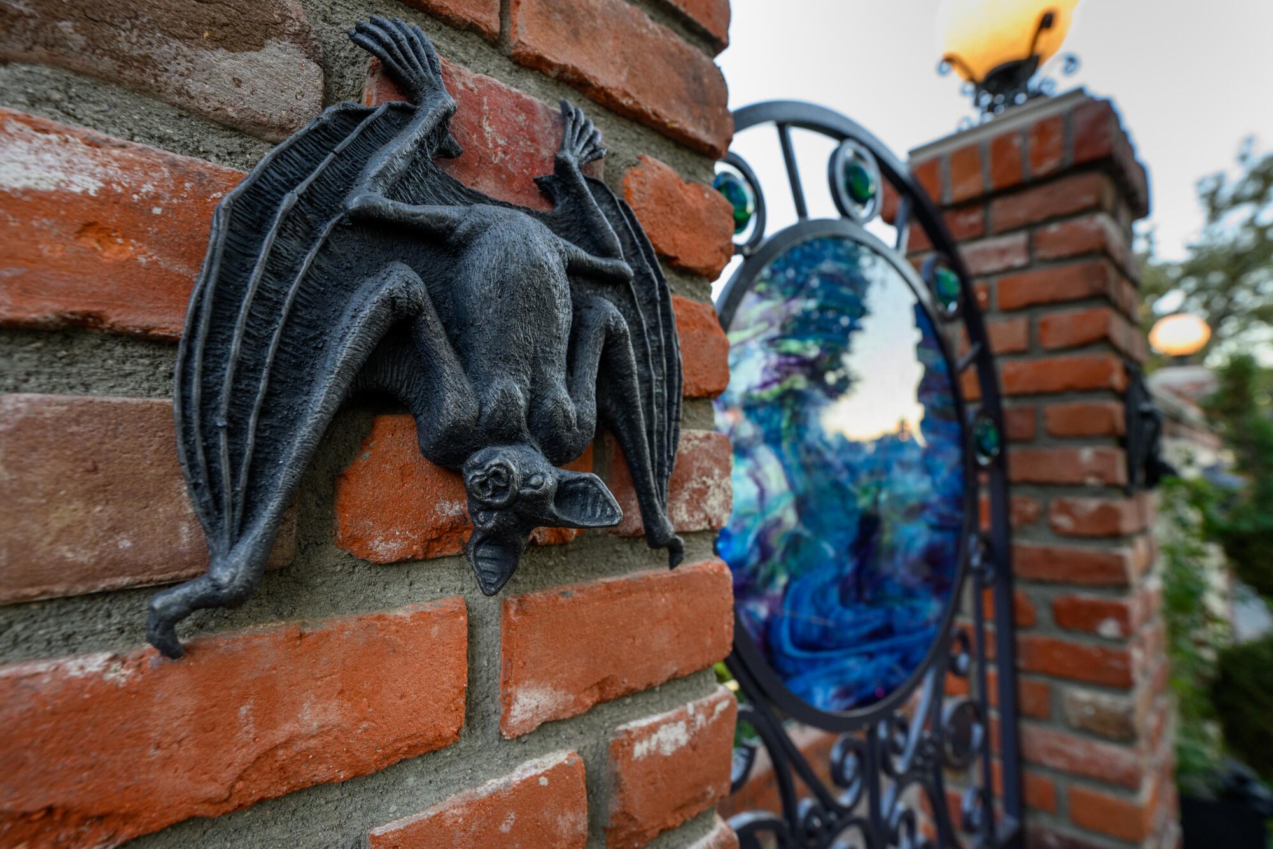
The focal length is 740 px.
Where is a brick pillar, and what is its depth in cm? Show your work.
Location: (1069, 458)
Edge pixels: (1033, 106), (1110, 845)
Apparent span = √((1110 − 1033)² + (845 − 106)²) = 743 px
Physical span ≈ 124.0 cm
Distance = focal length × physical span ÷ apparent span = 740 × 124.0 ÷ 743 = 123.5 cm
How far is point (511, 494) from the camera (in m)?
0.382
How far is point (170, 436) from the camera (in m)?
0.366
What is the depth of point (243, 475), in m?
0.357
